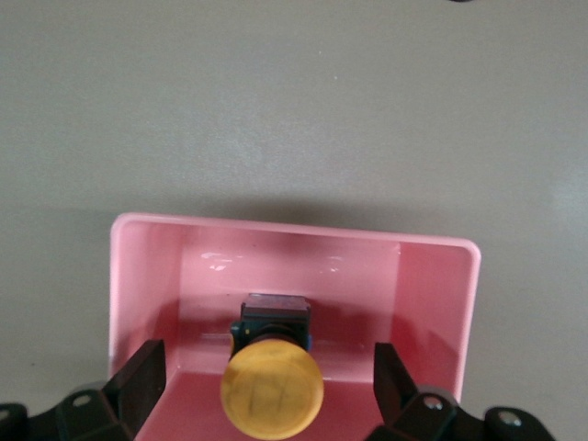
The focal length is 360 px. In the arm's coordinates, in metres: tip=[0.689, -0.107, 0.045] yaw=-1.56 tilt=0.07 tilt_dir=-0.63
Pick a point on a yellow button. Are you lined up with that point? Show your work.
Yellow button: at (272, 390)
Going straight down, the gripper lands at: (272, 351)
Gap right in the picture ≈ 0.001 m
Gap up in the picture ≈ 0.000 m
Picture right, in the arm's axes = (cos(yaw), sin(yaw)) = (cos(-1.56), sin(-1.56)) = (0.011, -1.000)
Picture up, in the arm's axes = (-sin(yaw), cos(yaw)) = (1.000, 0.011)
Move = gap right × picture right + gap up × picture up = 0.001 × (0.011, -1.000) + 0.000 × (1.000, 0.011) = (0.000, -0.001) m
Goal = tip + move = (0.689, -0.107) + (0.000, -0.001) = (0.689, -0.108) m
Length of the move = √(0.000² + (-0.001)²) = 0.001 m
Lined up (within 0.02 m)? 0.001 < 0.02, so yes
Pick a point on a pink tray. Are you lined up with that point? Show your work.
Pink tray: at (185, 273)
Going straight down, the gripper lands at: (272, 351)
Gap right in the picture ≈ -0.051 m
Gap up in the picture ≈ 0.029 m
Picture right, in the arm's axes = (cos(yaw), sin(yaw)) = (cos(-1.56), sin(-1.56)) = (0.011, -1.000)
Picture up, in the arm's axes = (-sin(yaw), cos(yaw)) = (1.000, 0.011)
Move = gap right × picture right + gap up × picture up = -0.051 × (0.011, -1.000) + 0.029 × (1.000, 0.011) = (0.028, 0.051) m
Goal = tip + move = (0.689, -0.107) + (0.028, 0.051) = (0.717, -0.056) m
Length of the move = √(0.028² + 0.051²) = 0.058 m
Lined up (within 0.02 m)? 0.058 ≥ 0.02, so no
